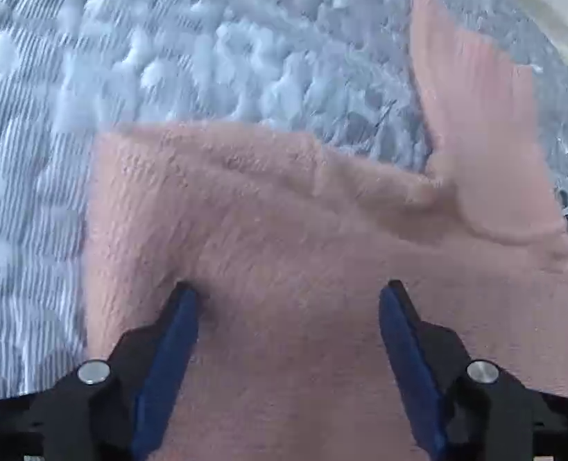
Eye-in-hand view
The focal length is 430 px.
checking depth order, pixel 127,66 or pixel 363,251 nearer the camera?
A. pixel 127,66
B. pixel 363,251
A. pixel 127,66
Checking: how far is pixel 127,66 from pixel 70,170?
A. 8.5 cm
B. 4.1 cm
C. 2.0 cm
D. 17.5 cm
B. 4.1 cm
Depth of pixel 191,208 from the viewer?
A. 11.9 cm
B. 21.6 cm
A. 11.9 cm
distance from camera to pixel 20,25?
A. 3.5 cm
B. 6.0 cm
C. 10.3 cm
C. 10.3 cm
